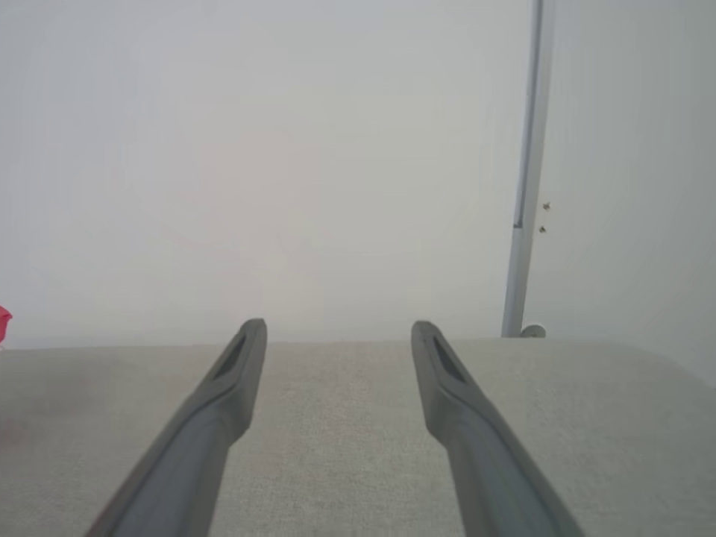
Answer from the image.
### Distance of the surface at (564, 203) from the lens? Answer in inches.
24.2 inches

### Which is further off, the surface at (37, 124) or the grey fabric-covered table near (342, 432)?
the surface at (37, 124)

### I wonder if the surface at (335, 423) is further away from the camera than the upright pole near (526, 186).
no

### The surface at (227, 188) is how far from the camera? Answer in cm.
55.1 centimeters

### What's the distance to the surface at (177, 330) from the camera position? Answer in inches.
25.0 inches

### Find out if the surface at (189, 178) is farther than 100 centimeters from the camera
no

